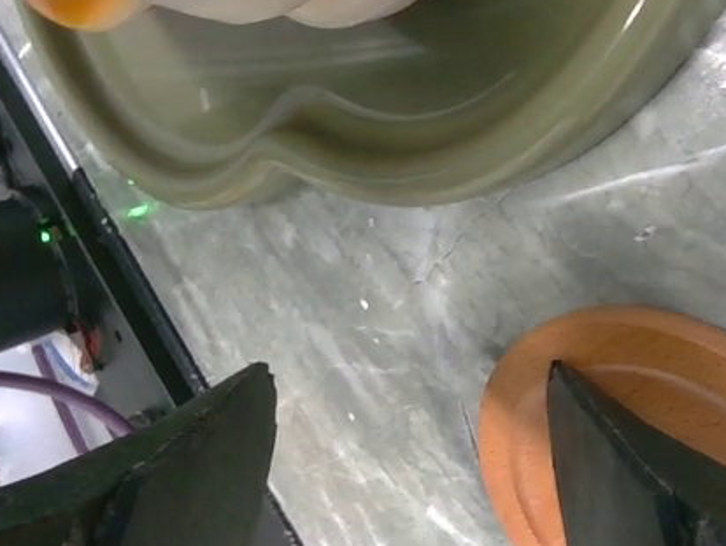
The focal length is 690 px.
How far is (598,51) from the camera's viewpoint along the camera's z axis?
0.347ft

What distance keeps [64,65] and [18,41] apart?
81 millimetres

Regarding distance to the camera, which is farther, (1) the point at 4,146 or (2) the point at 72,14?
(1) the point at 4,146

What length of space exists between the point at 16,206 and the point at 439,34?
0.782 feet

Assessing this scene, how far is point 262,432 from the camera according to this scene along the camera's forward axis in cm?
14.1

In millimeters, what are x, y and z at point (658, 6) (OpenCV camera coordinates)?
(44, -39, 98)

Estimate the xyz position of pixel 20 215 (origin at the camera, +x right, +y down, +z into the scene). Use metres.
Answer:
(-0.145, -0.024, 0.309)

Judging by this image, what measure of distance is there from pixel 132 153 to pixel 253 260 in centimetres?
5.3

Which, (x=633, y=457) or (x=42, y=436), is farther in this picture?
(x=42, y=436)

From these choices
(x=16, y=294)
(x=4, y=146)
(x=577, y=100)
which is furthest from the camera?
(x=4, y=146)

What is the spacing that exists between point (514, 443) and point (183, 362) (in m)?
0.174

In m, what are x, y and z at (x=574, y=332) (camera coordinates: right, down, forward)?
(0.044, 0.012, 0.139)

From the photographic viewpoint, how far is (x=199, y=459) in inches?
4.17

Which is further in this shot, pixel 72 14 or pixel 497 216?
pixel 72 14

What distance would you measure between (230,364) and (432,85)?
0.159 m

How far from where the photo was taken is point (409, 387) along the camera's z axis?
19.5cm

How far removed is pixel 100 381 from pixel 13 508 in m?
0.294

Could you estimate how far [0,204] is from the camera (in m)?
0.313

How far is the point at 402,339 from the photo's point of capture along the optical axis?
0.625 ft

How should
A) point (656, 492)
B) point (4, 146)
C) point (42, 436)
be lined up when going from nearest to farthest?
1. point (656, 492)
2. point (4, 146)
3. point (42, 436)

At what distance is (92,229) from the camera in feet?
1.024

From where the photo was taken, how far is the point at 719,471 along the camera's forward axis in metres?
0.083

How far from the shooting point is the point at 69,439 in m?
0.445
